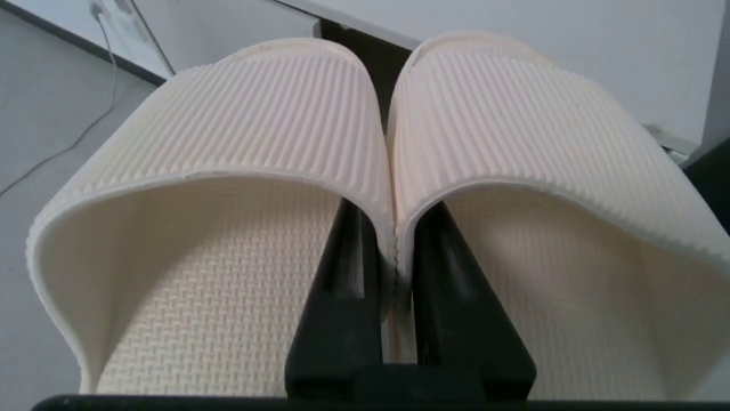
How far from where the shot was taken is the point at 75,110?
4.401ft

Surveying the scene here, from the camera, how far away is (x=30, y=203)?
118.5 centimetres

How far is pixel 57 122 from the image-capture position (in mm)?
1329

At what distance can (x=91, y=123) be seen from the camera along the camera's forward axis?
1309 mm

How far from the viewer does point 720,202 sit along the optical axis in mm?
284

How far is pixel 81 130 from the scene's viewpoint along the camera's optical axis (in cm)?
130.2

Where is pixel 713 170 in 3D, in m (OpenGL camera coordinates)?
(0.283, 0.027, -0.299)

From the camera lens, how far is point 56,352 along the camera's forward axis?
98.1 centimetres

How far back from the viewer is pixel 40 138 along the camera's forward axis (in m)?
1.306

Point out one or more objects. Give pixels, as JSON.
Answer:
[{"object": "slippers", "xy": [262, 170]}]
